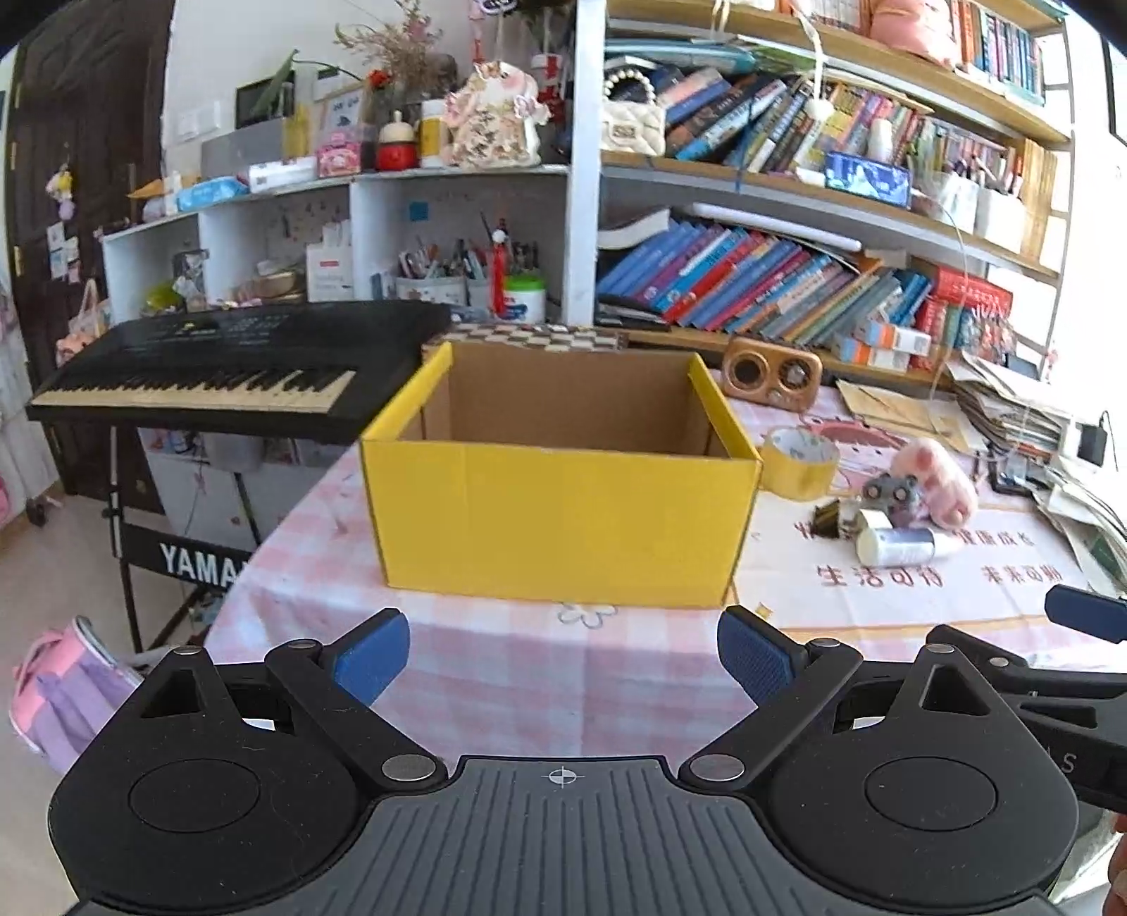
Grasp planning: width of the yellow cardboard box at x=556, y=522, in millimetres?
239

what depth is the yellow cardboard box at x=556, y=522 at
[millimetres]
315

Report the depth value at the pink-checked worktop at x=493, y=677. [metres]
0.350

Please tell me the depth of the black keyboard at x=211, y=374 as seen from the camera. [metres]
0.689

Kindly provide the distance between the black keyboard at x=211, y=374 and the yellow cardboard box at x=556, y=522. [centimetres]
70.2

